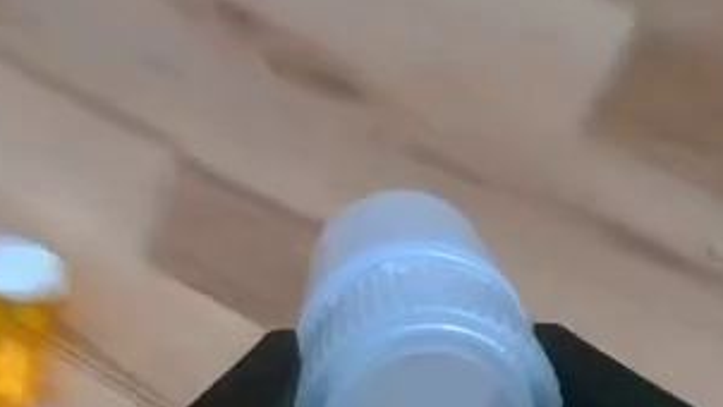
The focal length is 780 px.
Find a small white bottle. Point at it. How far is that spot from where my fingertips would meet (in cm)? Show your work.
Where the fingertips would meet: at (419, 362), depth ≈ 10.9 cm
Small white bottle: at (424, 398), depth ≈ 8.6 cm
Forward = object depth - fingertip depth = 8.6 - 10.9 = -2.3 cm
Right of the fingertips ≈ -0.2 cm
Down from the fingertips ≈ 0.0 cm
Total distance = √(forward² + right² + down²) = √((-2.3)² + (-0.2)² + 0.0²) = 2.3 cm
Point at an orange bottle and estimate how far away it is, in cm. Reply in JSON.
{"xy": [10, 329], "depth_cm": 26.8}
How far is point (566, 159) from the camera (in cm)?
21.0
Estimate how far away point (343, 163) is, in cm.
22.7
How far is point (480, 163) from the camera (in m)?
0.22
